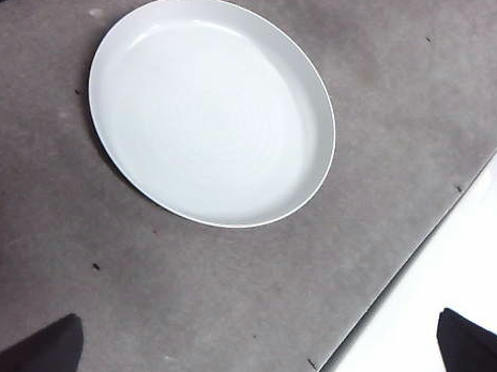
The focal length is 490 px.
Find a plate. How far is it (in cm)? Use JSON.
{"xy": [212, 108], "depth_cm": 37.0}
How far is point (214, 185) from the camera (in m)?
0.351
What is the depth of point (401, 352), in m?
0.370
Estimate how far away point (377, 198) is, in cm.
40.9
